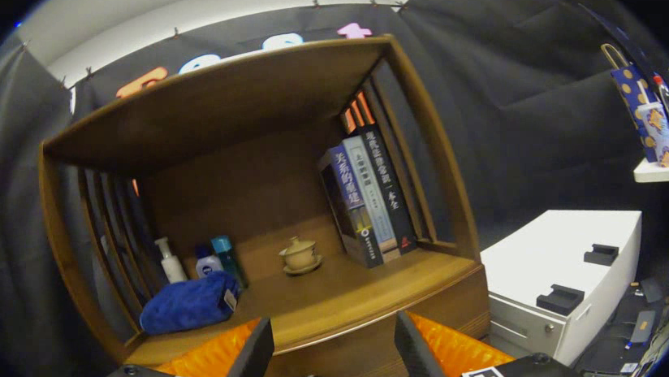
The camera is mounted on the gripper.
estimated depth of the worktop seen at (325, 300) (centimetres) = 39.1
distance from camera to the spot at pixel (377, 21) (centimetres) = 163.3
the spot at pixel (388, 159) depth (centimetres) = 53.8
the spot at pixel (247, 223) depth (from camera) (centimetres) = 67.1
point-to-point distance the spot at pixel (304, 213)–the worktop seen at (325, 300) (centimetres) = 34.9
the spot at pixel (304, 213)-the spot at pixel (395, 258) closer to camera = spot at pixel (395, 258)
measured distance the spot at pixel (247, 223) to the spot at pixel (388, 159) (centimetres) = 40.4
